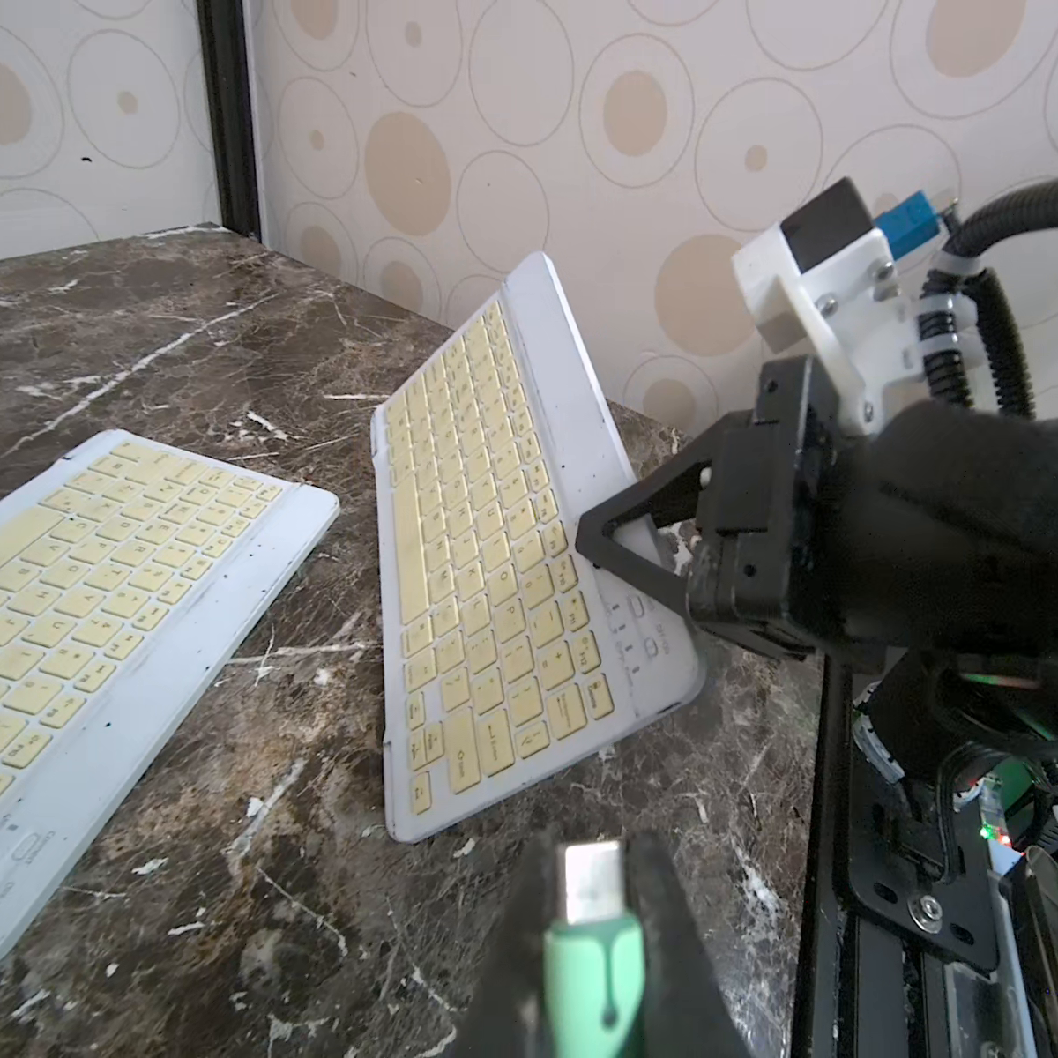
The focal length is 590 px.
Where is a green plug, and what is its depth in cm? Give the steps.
Position in the image: (592, 938)
Opposite edges: (544, 949), (643, 949)
Size in pixels = 643 - 544 = 99 px
Physical size ≈ 1.1 cm
Distance from the camera = focal length × physical size / size in pixels = 590 × 1.1 / 99 = 6.6 cm
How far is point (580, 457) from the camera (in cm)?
25.8
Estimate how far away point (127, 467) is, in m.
0.347
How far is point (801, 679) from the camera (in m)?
0.366
